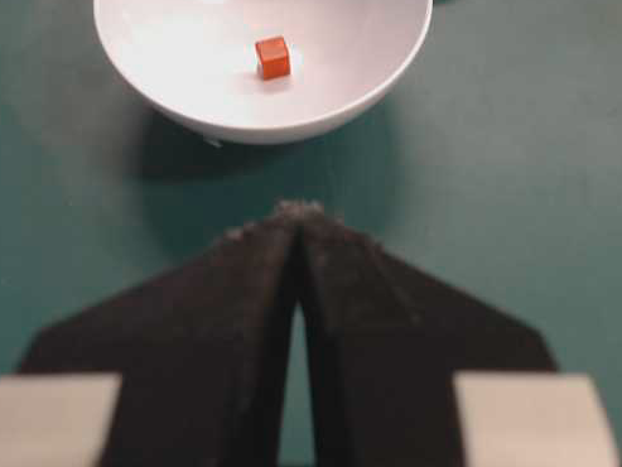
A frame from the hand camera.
pixel (543,130) distance to camera (cm) = 36
pixel (85,159) camera range (cm) = 35
which nearer pixel (99,114) or pixel (42,359) = pixel (42,359)
depth of pixel (322,65) (cm) = 36
pixel (53,183) camera depth (cm) = 34
depth to pixel (336,120) (cm) = 29
